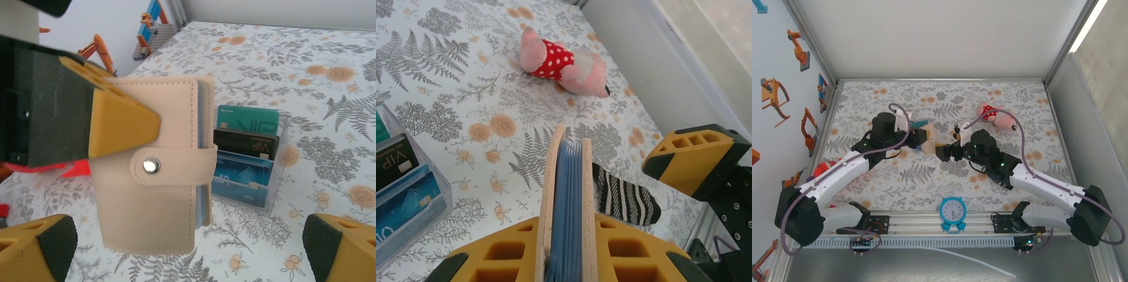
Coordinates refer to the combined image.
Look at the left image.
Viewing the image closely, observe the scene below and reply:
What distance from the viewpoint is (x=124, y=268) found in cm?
31.6

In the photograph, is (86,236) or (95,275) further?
(86,236)

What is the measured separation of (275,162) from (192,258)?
15.9 centimetres

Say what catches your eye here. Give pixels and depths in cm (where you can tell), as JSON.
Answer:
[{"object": "clear stand", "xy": [267, 192]}, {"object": "card holder", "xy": [154, 177], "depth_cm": 13.4}]

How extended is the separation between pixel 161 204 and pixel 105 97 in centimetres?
6.7

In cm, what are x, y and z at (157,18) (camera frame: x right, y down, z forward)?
(-10.1, -39.8, 75.7)

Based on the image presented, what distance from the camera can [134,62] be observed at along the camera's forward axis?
2.487 feet

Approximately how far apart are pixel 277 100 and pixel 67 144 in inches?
14.70

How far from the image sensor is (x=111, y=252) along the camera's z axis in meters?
0.337

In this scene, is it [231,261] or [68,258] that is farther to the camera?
[231,261]

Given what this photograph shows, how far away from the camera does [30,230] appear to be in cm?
7.6

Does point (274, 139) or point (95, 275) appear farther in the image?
point (95, 275)

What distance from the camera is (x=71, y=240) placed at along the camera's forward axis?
9.2 cm

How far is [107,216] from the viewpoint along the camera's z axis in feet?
0.466

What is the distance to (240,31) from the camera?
602mm

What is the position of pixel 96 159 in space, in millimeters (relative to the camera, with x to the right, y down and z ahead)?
(-54, 11, 138)

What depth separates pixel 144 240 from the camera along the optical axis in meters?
0.141

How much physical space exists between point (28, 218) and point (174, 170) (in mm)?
441
